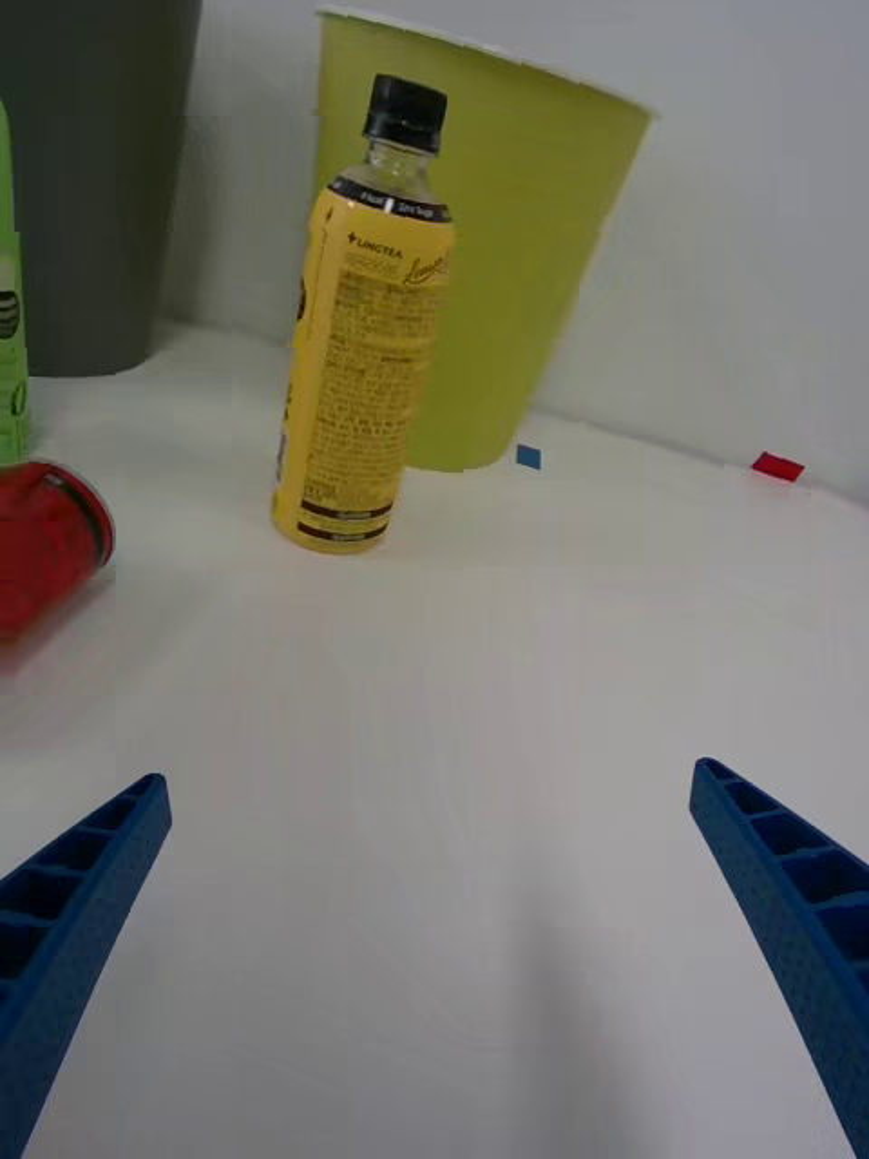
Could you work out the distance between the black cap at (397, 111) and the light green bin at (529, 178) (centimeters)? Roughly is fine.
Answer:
Estimated: 12 centimeters.
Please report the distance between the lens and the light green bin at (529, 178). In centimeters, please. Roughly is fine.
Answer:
I'd say 37 centimeters.
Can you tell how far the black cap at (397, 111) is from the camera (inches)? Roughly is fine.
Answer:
Estimated at 11 inches.
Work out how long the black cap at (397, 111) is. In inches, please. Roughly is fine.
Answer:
Somewhere around 1 inch.
